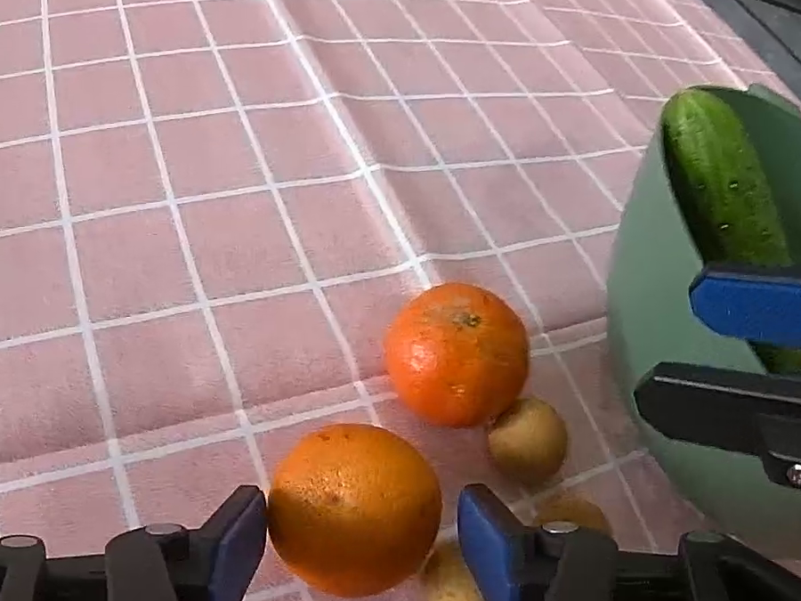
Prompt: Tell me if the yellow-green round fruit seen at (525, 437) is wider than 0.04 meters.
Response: Nope

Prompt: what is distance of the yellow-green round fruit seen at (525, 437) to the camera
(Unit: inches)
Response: 7.7 inches

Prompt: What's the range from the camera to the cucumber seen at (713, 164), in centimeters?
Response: 18.5 centimeters

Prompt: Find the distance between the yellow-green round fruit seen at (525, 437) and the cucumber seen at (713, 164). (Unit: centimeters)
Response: 10.6 centimeters

